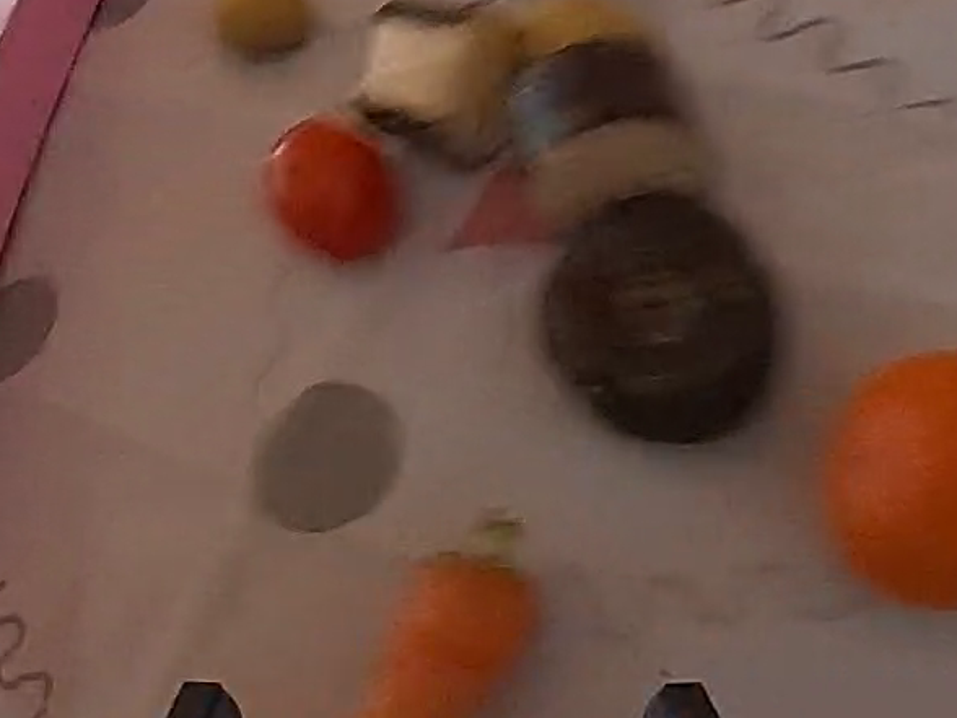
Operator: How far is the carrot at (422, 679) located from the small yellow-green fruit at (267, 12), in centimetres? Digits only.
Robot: 17
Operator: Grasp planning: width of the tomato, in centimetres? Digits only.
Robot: 3
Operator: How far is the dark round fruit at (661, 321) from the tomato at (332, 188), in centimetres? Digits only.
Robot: 7
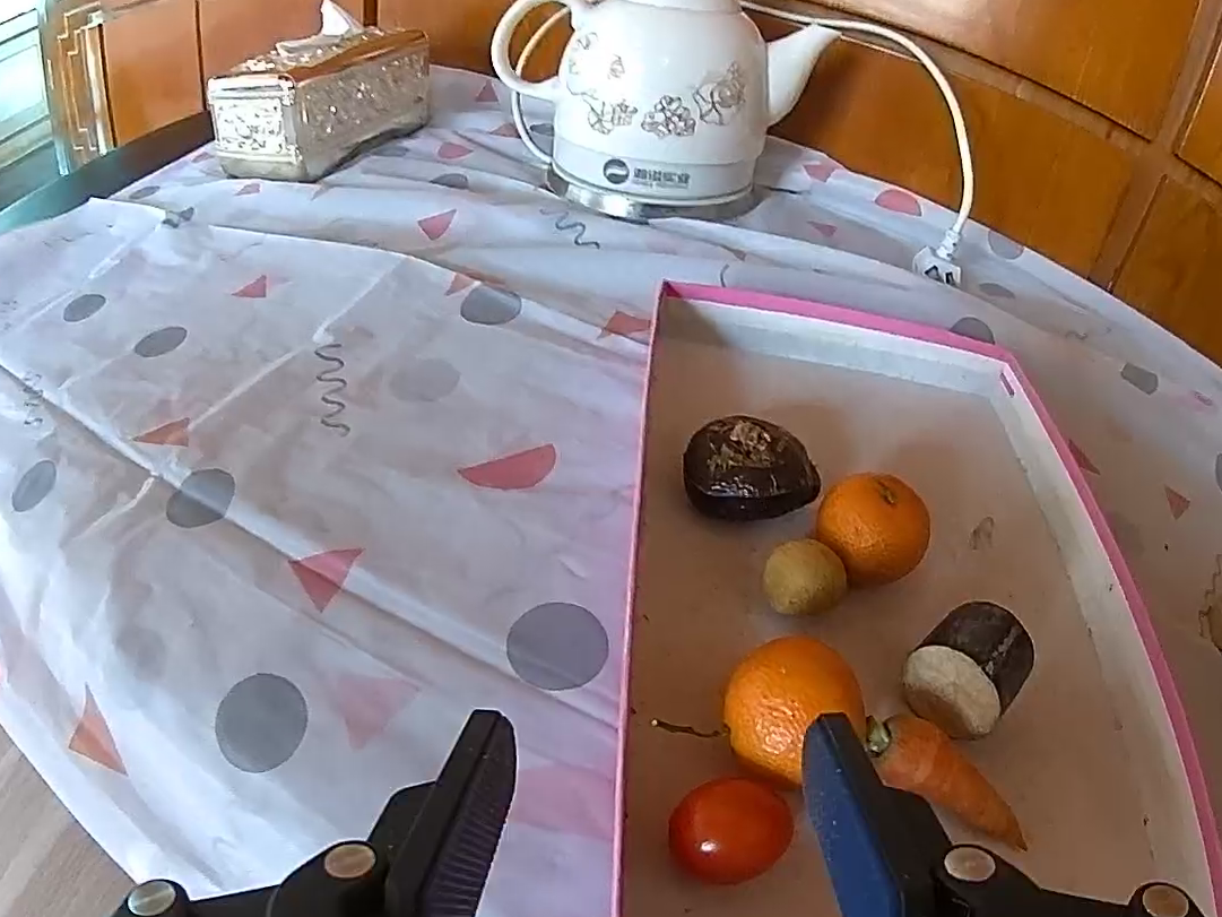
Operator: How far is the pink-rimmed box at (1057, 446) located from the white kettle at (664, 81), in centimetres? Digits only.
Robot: 31
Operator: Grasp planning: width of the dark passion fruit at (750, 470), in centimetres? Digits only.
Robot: 5
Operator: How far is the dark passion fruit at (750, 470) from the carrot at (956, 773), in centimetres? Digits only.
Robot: 12
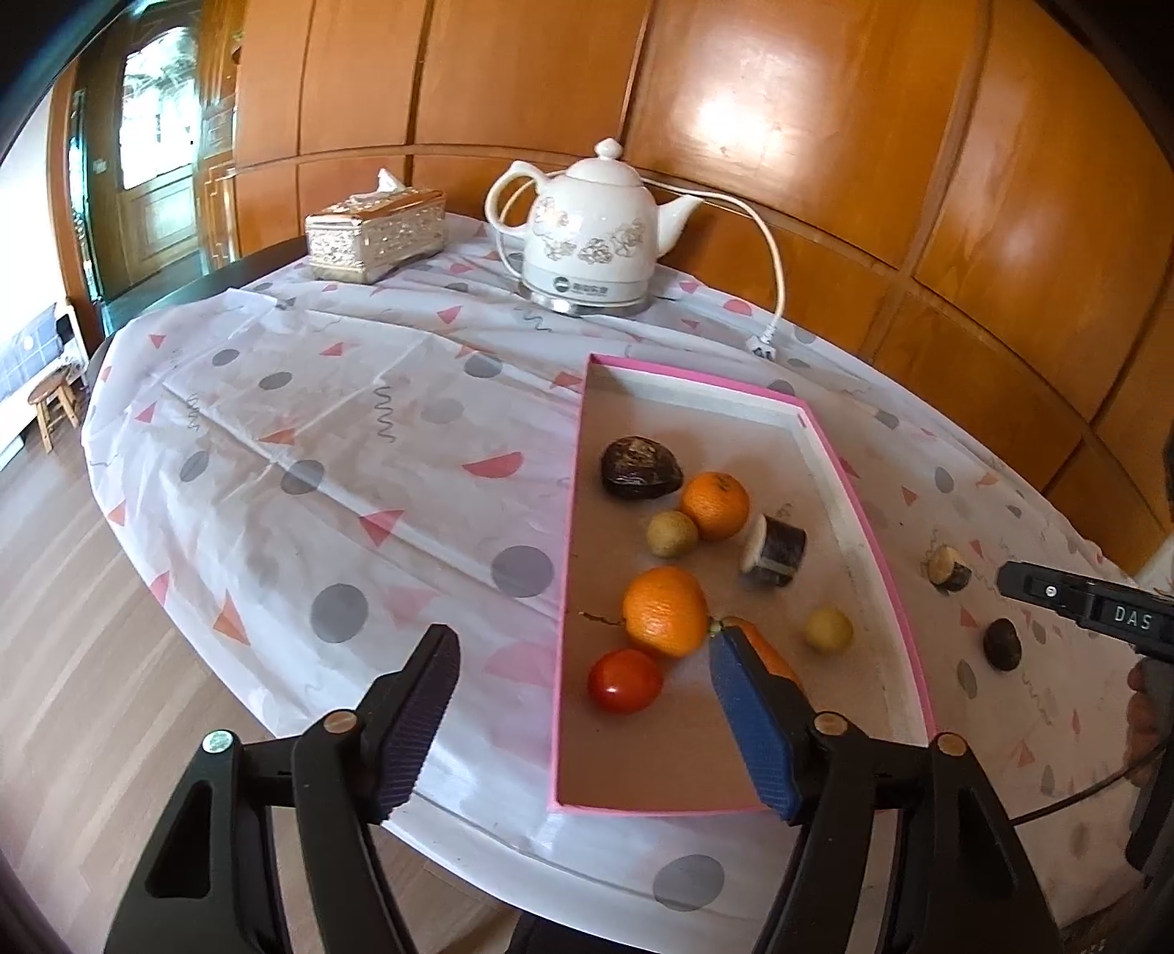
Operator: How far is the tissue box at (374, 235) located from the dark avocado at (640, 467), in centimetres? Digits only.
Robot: 45
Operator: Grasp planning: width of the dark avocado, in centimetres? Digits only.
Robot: 5
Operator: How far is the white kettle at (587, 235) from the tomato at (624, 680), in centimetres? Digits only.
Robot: 40
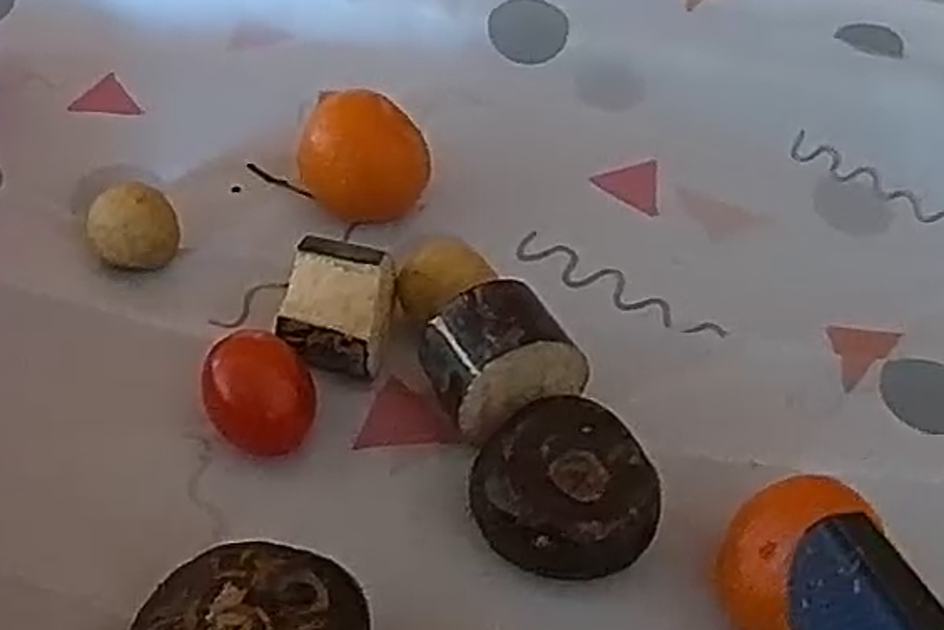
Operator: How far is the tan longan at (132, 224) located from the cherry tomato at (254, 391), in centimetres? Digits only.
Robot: 7
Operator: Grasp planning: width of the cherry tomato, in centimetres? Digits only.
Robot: 3
